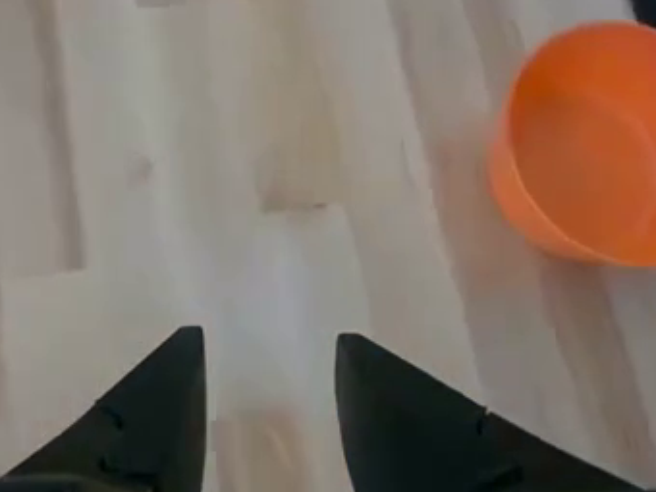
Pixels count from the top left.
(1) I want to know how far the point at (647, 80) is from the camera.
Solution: Depth: 34.1 centimeters.
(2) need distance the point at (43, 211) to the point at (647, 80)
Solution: Somewhere around 30.7 centimeters.
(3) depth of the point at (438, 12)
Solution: Approximately 35.6 centimeters.
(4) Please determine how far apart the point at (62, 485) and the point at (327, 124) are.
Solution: Approximately 30.3 centimeters.
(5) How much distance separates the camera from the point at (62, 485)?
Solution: 3.5 centimeters.
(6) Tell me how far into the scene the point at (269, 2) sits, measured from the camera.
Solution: 33.5 centimeters from the camera.
